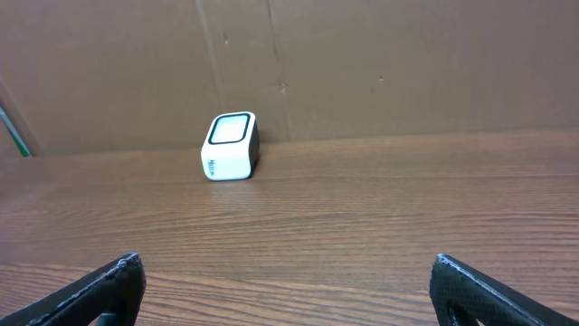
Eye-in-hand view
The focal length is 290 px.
What is the true 3D distance from pixel (244, 23) to the scanner at (232, 147) in centimetres?
24.9 cm

Kindly provide the distance between pixel (542, 44) and pixel (508, 78). In centimetres, please.
6.3 cm

Is the scanner at (232, 147) less than 29 cm from the camera? (Y/N)
N

Along the viewing direction, how far away is pixel (244, 23) in centimetres?
56.7 cm

From where this photo was taken, how far away is pixel (474, 308) in centimetres?
7.4 cm

Given pixel (266, 218) and pixel (169, 80), return the one closer to the camera.
pixel (266, 218)

Can you tell how far pixel (542, 44) is from the camera in centimetres?
47.2 cm

